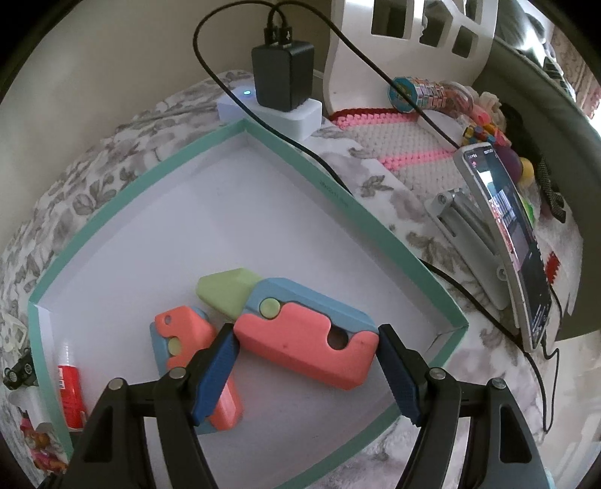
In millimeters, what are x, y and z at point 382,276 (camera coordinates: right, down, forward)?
(49, 7, 140)

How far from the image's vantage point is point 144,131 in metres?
0.22

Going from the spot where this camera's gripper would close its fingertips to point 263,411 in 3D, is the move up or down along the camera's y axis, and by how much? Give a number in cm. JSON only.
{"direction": "down", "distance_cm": 4.4}

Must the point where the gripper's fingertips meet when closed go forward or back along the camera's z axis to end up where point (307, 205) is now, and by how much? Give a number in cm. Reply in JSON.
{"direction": "forward", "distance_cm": 3.3}

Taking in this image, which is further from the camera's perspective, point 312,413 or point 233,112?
point 233,112

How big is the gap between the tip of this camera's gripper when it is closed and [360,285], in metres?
0.04

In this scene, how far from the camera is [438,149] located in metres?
0.23

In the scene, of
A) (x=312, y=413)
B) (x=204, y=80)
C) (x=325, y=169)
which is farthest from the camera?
(x=204, y=80)

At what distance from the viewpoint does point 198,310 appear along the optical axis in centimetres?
11.6

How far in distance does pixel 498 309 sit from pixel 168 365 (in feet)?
0.74

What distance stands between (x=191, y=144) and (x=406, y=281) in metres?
0.19

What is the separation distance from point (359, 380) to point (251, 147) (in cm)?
19.5

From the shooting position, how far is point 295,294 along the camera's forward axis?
107 millimetres

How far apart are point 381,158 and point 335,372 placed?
0.658ft

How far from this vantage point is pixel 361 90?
0.22 meters

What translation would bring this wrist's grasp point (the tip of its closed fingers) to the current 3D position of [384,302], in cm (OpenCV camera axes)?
(4.7, -1.4, 0.4)

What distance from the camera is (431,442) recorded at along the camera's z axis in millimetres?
42

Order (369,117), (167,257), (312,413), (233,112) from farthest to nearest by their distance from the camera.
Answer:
(369,117), (233,112), (167,257), (312,413)

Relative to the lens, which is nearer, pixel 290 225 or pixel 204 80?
pixel 290 225

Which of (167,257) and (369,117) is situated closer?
(167,257)

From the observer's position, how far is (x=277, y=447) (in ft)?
0.32

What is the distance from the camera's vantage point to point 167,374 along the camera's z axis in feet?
0.22

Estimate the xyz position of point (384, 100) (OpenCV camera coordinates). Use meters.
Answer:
(0.109, -0.225, 0.245)

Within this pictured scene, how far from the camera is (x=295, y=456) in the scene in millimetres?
97

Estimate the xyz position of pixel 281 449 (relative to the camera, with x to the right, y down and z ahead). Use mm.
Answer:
(-13, 102, 98)

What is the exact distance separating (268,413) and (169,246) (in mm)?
130

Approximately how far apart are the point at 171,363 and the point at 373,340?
0.338 feet
